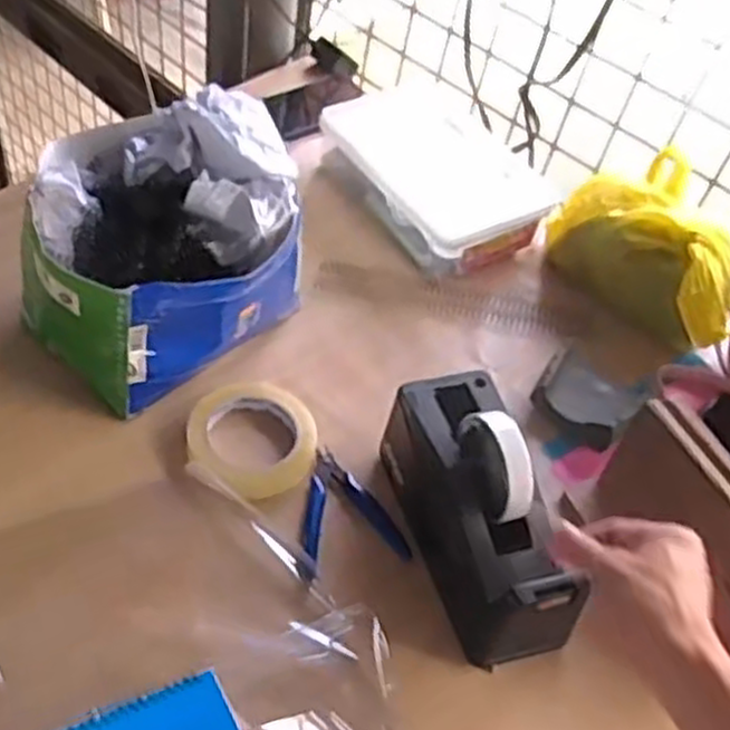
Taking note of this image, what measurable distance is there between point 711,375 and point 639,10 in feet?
1.18

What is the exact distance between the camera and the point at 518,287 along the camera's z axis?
37.43 inches

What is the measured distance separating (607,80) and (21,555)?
0.75 meters

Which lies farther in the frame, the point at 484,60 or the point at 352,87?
the point at 352,87

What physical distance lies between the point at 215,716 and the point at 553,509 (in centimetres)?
35.6

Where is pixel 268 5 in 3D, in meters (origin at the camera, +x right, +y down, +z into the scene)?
(-0.125, -0.447, 1.116)

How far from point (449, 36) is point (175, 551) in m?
0.72

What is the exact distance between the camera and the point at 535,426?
2.649 feet

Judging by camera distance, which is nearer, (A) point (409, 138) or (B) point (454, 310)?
(B) point (454, 310)

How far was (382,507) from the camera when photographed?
2.338 feet

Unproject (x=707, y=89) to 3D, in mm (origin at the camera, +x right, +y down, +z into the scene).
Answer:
(317, -256, 893)

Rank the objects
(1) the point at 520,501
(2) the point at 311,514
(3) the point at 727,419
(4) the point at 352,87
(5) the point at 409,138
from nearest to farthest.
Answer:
(1) the point at 520,501 < (2) the point at 311,514 < (3) the point at 727,419 < (5) the point at 409,138 < (4) the point at 352,87

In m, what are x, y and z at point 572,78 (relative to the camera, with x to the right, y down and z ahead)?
(0.215, -0.302, 0.992)

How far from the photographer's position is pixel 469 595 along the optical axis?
61.9cm

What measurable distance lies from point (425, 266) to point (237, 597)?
43.0 cm

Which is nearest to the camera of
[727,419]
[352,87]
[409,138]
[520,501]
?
[520,501]

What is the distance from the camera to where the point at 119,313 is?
2.125 ft

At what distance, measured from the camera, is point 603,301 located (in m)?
0.93

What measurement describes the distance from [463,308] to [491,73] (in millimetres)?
331

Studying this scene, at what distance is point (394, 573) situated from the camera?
0.68 meters

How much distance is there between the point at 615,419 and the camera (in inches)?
30.61

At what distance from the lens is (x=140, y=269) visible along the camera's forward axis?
0.67 metres

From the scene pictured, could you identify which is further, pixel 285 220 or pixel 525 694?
pixel 285 220
